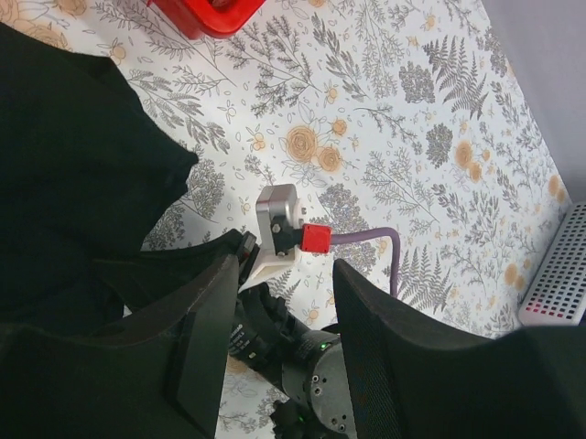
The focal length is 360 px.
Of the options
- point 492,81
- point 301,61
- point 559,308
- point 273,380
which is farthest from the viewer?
point 559,308

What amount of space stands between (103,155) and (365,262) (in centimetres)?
32.2

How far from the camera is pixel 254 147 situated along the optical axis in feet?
1.192

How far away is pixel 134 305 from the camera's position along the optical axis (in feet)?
0.958

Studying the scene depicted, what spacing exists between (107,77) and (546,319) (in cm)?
72.3

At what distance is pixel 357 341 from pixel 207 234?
0.886 ft

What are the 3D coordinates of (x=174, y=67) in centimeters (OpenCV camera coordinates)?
(-9.9, -13.8, 31.6)

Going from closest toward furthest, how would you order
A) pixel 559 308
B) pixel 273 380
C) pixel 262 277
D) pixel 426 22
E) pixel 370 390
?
pixel 370 390
pixel 262 277
pixel 273 380
pixel 426 22
pixel 559 308

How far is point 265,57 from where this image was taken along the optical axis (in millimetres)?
358

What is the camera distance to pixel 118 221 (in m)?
0.290

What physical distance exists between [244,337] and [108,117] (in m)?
0.197

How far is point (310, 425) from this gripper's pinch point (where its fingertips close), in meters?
0.193

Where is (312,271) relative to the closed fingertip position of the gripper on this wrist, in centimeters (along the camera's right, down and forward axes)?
(3.3, 3.8, 26.9)

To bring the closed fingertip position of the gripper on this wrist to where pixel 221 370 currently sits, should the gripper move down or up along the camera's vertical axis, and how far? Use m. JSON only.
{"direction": "down", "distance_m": 0.032}

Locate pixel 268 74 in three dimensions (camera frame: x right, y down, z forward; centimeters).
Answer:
(-1.7, -15.0, 36.2)

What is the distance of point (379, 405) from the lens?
0.247 ft

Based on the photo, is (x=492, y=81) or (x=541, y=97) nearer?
(x=492, y=81)

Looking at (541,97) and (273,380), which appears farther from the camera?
(541,97)

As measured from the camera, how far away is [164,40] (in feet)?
1.015

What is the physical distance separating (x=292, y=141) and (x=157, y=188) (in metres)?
0.151

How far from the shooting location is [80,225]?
277 mm

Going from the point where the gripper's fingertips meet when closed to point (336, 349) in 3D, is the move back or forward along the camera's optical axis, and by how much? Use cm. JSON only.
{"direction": "forward", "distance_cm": 7.6}

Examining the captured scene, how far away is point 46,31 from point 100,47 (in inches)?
1.43

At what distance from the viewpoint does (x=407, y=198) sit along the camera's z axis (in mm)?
484

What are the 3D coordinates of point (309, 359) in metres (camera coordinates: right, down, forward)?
(0.016, 0.089, 0.232)

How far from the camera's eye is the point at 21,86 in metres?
0.241

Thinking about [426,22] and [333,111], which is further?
[426,22]
